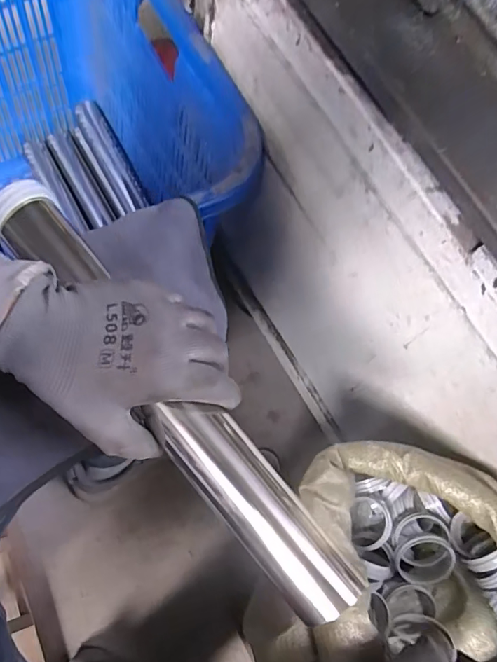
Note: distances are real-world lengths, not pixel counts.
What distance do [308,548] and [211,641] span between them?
1.810 ft

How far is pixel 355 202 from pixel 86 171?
715mm

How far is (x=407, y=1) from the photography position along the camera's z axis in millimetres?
532

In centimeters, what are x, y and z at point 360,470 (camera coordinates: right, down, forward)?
(12.0, 16.5, 52.3)

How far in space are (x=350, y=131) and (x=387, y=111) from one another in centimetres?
3.4

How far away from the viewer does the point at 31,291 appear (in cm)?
28.6

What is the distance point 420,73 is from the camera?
519mm

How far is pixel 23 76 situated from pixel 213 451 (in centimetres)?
87.6

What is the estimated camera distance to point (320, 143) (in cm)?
58.8

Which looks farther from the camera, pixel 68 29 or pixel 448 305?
pixel 68 29

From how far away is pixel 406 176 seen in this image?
0.505 metres

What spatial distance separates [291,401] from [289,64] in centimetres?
49.0

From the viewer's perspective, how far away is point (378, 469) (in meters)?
0.519

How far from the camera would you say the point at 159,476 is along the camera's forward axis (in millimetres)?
816

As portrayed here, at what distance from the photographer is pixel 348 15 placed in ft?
1.724

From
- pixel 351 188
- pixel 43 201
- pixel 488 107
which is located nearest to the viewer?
pixel 43 201

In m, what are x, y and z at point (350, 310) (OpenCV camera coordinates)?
(0.117, -0.005, 0.637)

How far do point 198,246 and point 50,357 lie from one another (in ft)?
0.723

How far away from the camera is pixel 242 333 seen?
946mm

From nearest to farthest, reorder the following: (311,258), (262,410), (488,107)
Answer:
(488,107), (311,258), (262,410)

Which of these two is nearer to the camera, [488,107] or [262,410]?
[488,107]

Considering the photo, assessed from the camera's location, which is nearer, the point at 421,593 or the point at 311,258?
the point at 421,593

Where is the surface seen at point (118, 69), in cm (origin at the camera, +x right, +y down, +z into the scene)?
(-23.0, -39.6, 90.9)
